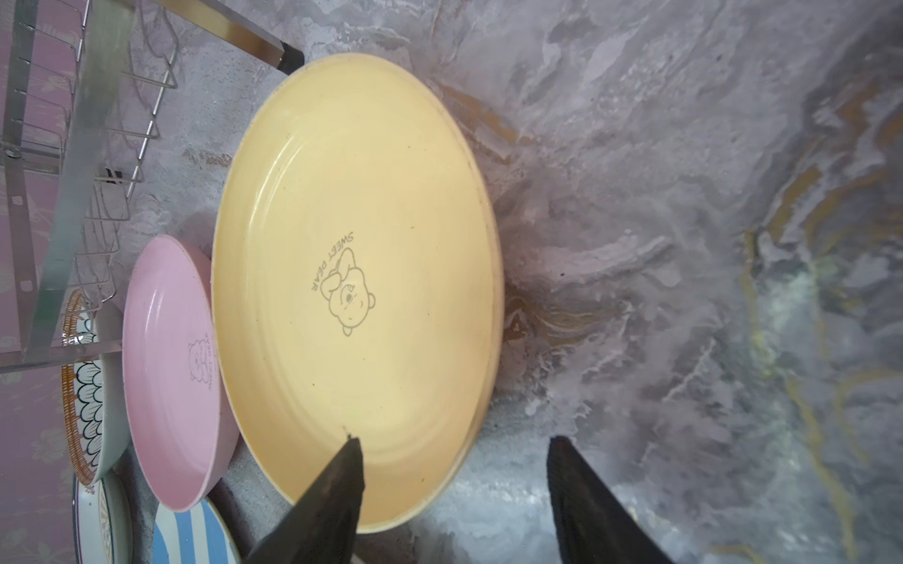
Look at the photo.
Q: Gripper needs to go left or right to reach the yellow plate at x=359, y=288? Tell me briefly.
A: Looks like left.
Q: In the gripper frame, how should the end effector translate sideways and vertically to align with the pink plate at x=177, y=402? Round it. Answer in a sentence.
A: It's 0.26 m left and 0.15 m down in the gripper's frame.
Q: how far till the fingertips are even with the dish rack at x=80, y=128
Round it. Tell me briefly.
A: 0.12 m.
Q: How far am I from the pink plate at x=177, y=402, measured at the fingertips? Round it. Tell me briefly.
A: Roughly 0.34 m.
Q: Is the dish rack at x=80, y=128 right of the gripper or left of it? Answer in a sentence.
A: It's left for the dish rack at x=80, y=128.
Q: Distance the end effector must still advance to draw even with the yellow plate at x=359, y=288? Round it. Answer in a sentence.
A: It's 0.09 m.
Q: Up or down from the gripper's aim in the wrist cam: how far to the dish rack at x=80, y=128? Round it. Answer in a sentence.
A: Offset is 0.08 m up.
